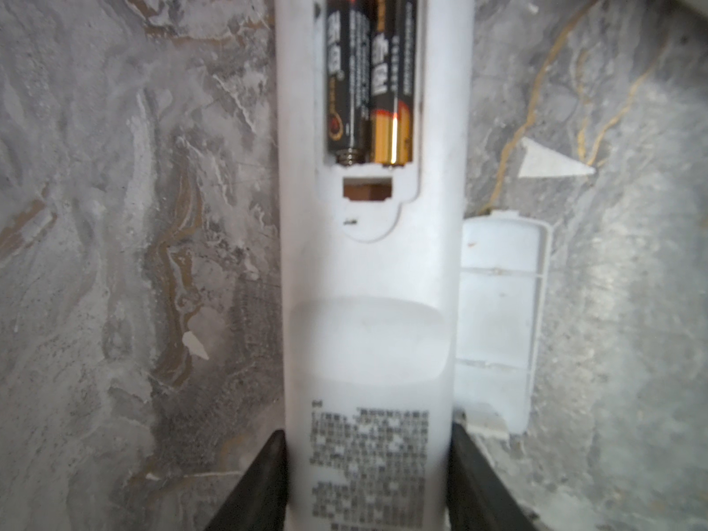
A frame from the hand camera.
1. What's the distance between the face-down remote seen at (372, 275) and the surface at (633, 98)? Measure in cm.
7.9 cm
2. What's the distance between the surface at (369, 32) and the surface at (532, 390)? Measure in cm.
10.1 cm
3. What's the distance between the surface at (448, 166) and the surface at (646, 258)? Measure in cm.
6.0 cm
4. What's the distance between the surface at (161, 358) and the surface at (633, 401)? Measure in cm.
16.1 cm
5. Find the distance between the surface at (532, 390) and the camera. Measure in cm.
8.7 cm
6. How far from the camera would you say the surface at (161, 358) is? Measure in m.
0.120 m
